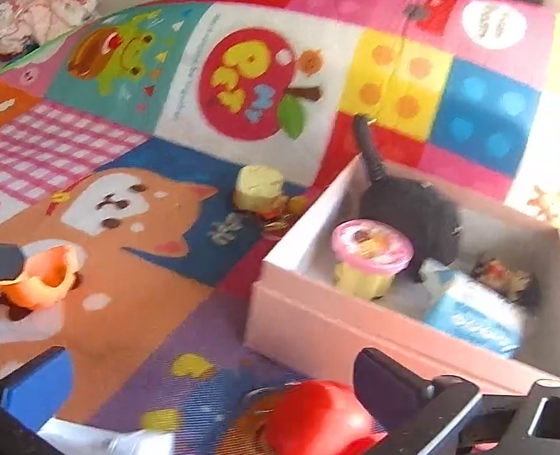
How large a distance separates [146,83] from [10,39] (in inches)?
32.07

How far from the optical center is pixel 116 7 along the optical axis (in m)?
1.197

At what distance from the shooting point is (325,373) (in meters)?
0.260

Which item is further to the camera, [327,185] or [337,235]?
[327,185]

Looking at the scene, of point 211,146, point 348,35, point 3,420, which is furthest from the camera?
point 211,146

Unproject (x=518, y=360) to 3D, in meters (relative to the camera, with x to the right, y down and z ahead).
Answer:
(0.176, 0.092, 0.293)

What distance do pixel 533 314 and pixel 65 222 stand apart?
400mm

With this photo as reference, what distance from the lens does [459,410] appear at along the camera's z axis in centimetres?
7.8

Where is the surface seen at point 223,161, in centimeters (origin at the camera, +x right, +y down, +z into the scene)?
(-6.1, -7.2, 50.1)

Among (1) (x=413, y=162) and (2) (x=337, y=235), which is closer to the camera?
(2) (x=337, y=235)

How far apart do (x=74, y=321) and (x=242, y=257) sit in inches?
5.54

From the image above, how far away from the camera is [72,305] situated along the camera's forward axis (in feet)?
0.940

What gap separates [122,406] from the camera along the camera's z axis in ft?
0.750

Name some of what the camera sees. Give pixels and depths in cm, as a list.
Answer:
- red toy (314, 422): 19.1 cm
- pink box (335, 320): 24.0 cm

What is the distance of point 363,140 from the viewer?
36.0 centimetres

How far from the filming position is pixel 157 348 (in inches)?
10.59

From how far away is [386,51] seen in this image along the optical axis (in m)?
0.446

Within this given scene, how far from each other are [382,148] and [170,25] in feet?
0.997
